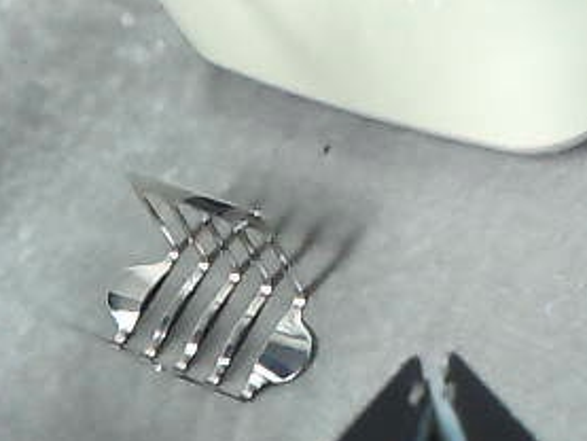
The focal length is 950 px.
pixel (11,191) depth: 54.1 cm.
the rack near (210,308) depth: 45.8 cm.
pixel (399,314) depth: 42.3 cm.
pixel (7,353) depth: 49.0 cm.
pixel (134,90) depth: 54.6 cm.
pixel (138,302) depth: 47.6 cm.
